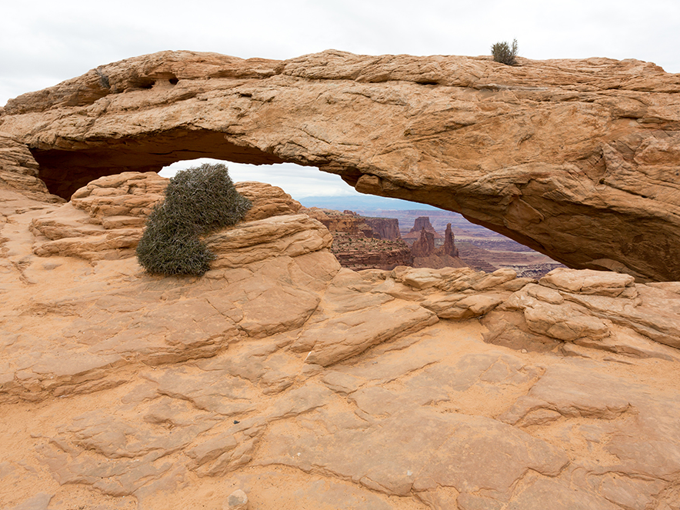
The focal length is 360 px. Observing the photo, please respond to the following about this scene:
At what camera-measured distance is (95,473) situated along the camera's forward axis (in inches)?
200

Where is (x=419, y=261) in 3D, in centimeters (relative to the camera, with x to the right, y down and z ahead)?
(1326, 102, 5956)

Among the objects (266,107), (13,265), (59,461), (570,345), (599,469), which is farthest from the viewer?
(266,107)

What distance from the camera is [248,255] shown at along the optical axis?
9.73 m

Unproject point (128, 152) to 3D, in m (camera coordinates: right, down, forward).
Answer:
(-11.34, -5.51, 20.00)

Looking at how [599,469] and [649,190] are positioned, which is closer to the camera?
[599,469]

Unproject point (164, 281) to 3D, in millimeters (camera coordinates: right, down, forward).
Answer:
(-4316, 664, 9137)

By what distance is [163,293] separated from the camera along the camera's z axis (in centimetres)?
876

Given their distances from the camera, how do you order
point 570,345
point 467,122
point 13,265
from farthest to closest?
point 467,122, point 13,265, point 570,345

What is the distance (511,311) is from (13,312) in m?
10.9

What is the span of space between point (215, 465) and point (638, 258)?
1357cm

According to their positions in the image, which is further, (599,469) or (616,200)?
(616,200)

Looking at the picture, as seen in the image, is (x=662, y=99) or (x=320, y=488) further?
(x=662, y=99)

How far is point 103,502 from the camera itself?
4744 millimetres

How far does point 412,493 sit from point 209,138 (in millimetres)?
15925

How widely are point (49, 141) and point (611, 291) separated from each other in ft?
78.6

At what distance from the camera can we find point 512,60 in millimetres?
13086

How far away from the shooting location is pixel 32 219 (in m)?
12.0

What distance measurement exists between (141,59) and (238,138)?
7.09 m

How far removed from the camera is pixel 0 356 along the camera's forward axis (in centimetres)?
682

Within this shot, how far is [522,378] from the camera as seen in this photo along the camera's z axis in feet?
20.6

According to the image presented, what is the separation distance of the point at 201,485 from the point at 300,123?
12.6 m

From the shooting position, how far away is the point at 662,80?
10.9m
